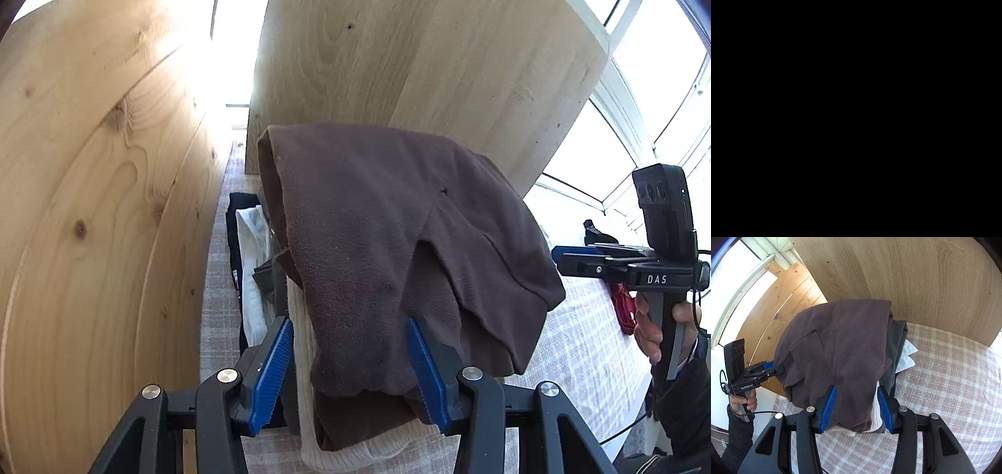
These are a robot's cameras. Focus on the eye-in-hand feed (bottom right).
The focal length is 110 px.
The pink checked worktop located at (947,383) appears at a camera distance of 7.1 inches.
Of the point at (883,400) and the upright wooden board located at (911,283), the one in front from the camera's view is the point at (883,400).
Measured from the camera, the point at (775,361) is 7.6 inches away.
Looking at the point at (859,357) and the point at (795,355), the camera sits closer to the point at (859,357).
From the lens, the point at (846,358) is about 5.3 inches away.
The distance of the upright wooden board located at (911,283) from the pink checked worktop located at (947,383) is about 8.8 inches.
